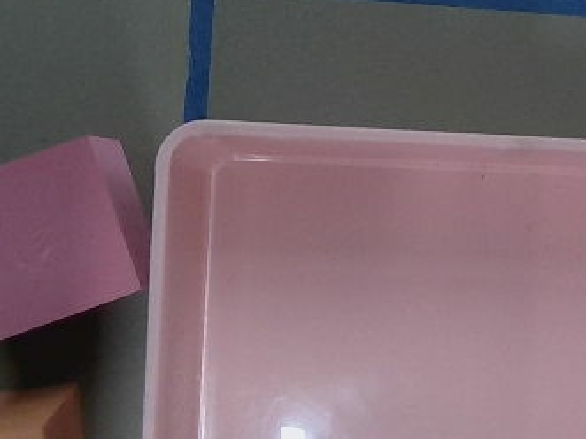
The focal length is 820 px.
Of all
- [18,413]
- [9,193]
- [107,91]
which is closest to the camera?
[9,193]

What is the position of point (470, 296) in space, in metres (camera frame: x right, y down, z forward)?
(0.080, 0.035, 0.368)

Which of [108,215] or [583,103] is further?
[583,103]

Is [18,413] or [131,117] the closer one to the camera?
[18,413]

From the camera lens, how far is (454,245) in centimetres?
36.7

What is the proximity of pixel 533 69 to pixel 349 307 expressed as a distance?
0.447 ft

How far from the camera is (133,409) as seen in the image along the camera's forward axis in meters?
0.369

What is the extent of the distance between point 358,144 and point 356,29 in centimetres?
9.6

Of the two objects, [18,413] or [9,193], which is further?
[18,413]

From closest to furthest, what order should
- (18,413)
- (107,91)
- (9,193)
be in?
(9,193) → (18,413) → (107,91)

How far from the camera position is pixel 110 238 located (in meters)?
0.305

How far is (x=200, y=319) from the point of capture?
363 mm

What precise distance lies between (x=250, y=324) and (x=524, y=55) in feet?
0.568

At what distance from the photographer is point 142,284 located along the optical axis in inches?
12.25

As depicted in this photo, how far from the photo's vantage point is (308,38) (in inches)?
14.14

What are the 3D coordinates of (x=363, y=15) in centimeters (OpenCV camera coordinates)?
(3.2, -9.2, 35.9)

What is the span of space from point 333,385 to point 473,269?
8.1 centimetres

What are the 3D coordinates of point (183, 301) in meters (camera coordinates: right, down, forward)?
(-0.041, 0.031, 0.314)

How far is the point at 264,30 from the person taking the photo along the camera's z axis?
1.176 ft

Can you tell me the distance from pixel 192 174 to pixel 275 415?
0.400 ft

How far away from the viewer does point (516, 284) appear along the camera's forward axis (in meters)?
0.369

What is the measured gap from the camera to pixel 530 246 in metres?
0.368

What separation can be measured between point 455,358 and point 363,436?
0.054m
